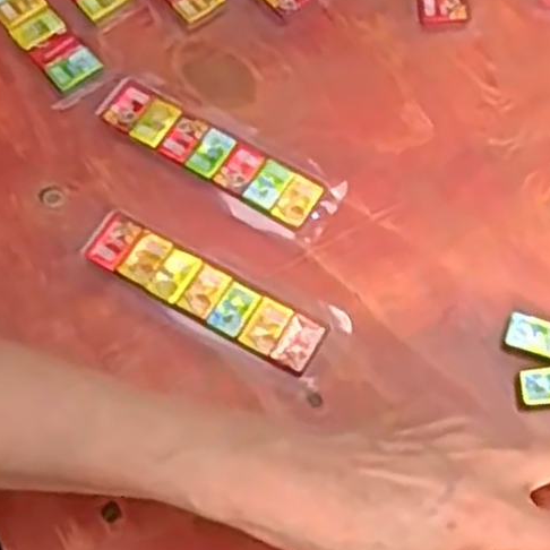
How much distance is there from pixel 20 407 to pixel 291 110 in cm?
21.1

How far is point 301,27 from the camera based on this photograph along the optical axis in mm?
485

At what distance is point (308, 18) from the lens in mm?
487

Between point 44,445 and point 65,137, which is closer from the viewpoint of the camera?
point 44,445

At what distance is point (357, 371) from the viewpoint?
1.341 feet

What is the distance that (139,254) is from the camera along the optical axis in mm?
432

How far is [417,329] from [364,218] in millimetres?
63

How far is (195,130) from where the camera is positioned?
1.499 ft

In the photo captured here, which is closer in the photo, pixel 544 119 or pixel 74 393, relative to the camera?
pixel 74 393

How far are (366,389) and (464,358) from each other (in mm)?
49

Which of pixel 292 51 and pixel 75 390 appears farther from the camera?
pixel 292 51

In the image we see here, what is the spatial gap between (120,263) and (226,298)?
0.180 feet

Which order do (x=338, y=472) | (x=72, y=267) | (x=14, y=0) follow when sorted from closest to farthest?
(x=338, y=472)
(x=72, y=267)
(x=14, y=0)

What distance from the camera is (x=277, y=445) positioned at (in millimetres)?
335

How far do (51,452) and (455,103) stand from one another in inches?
10.47

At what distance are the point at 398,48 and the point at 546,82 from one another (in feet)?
0.265

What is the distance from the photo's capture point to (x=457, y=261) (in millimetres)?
430

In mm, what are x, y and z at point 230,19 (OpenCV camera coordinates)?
(-23, -138, 488)

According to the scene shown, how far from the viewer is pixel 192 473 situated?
13.02 inches

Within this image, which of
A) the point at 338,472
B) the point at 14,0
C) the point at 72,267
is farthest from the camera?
the point at 14,0

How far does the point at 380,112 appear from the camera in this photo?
0.459m

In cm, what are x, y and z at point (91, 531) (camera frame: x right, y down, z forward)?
(-7.9, 11.1, 39.3)

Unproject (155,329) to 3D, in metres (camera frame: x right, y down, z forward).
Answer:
(-0.055, 0.026, 0.424)
